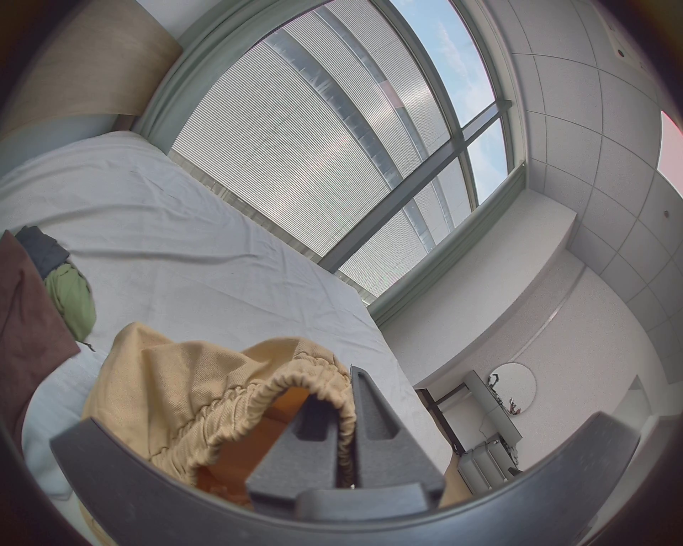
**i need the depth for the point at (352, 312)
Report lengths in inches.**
approximately 46.2 in

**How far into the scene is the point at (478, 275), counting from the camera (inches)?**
approximately 68.2 in

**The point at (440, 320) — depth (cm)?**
approximately 179.0 cm

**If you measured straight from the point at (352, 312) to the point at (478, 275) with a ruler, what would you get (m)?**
approximately 1.555 m

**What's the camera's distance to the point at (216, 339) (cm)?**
approximately 34.9 cm

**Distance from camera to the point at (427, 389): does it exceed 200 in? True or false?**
false

